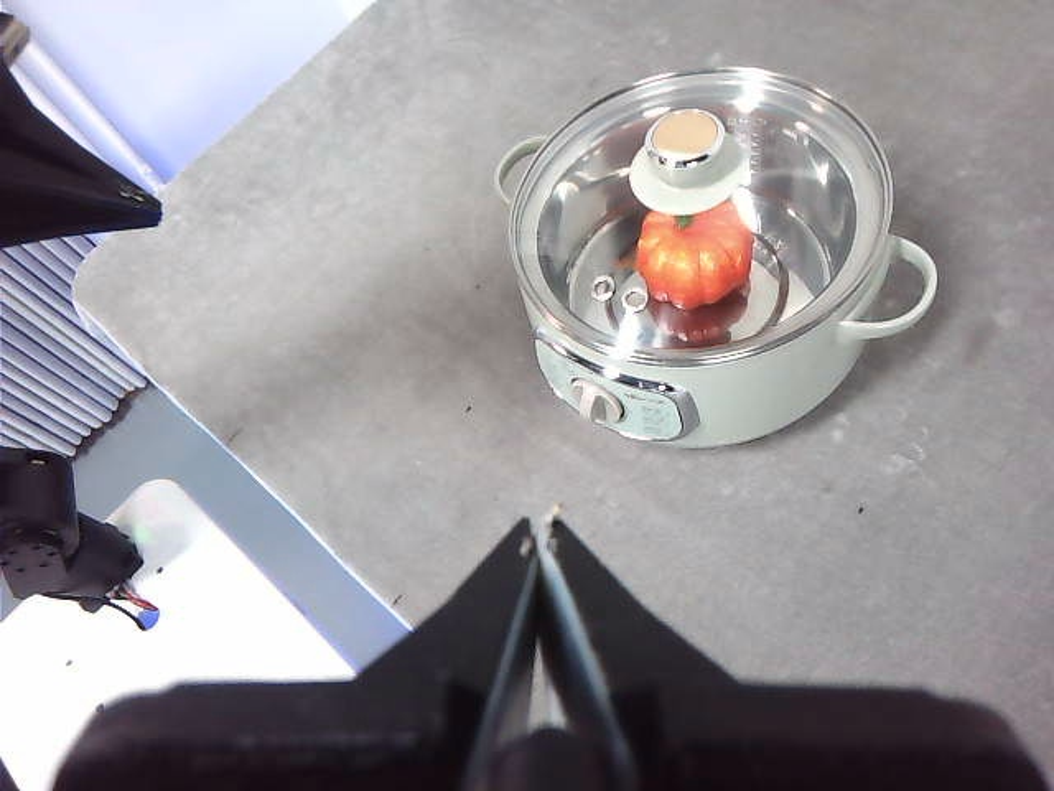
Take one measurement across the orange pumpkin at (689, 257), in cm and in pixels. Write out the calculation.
Actual size: about 7.9 cm
Opposite edges: (636, 265), (752, 249)
Size in the image = sqrt((752 - 636)^2 + (265 - 249)^2) = 117 px
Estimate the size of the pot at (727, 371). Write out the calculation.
Actual size: about 23.6 cm
Opposite edges: (534, 335), (889, 172)
Size in the image = sqrt((889 - 534)^2 + (335 - 172)^2) = 391 px
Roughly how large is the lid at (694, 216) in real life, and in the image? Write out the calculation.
Actual size: about 23.7 cm
Opposite edges: (511, 216), (888, 216)
Size in the image = 888 - 511 = 377 px
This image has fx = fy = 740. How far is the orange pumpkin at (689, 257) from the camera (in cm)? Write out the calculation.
Distance from the camera = focal length * actual size / size in the image = 740 * 7.9 / 117 = 50.0 cm
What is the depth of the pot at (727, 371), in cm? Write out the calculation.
Distance from the camera = focal length * actual size / size in the image = 740 * 23.6 / 391 = 44.7 cm
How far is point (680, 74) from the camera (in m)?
0.515
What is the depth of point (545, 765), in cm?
8.2
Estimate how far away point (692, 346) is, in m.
0.540
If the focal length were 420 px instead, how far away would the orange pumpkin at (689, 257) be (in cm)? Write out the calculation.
Distance from the camera = focal length * actual size / size in the image = 420 * 7.9 / 117 = 28.4 cm
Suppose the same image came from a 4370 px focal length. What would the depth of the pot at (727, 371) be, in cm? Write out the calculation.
Distance from the camera = focal length * actual size / size in the image = 4370 * 23.6 / 391 = 263.8 cm
